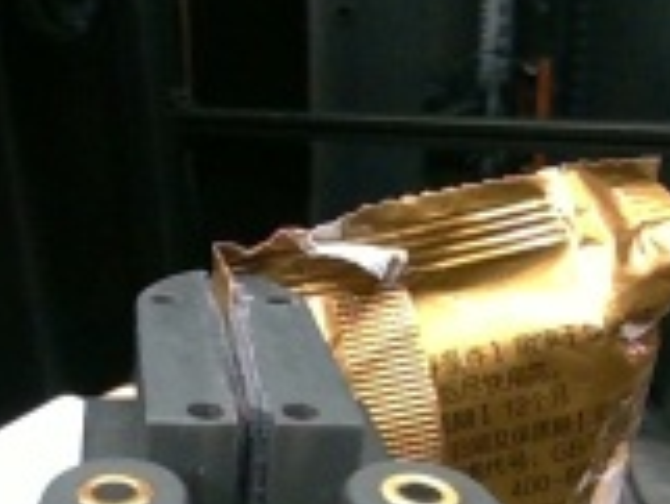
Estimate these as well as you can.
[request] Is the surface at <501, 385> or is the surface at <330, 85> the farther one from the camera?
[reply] surface at <330, 85>
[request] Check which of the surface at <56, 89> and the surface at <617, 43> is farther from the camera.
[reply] surface at <617, 43>
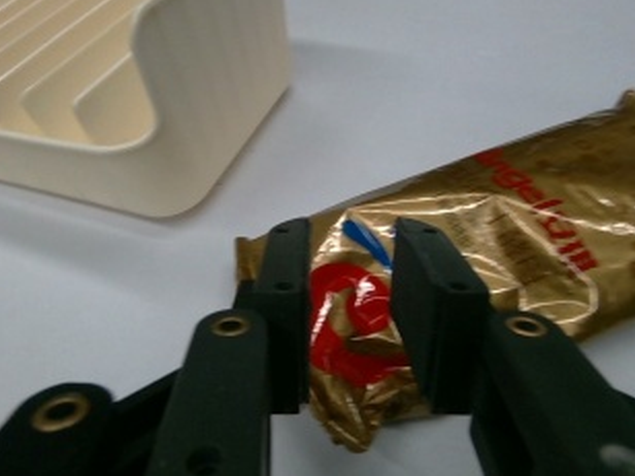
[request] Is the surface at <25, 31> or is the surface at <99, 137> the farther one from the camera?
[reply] surface at <25, 31>
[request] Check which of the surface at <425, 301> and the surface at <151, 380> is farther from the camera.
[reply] surface at <151, 380>
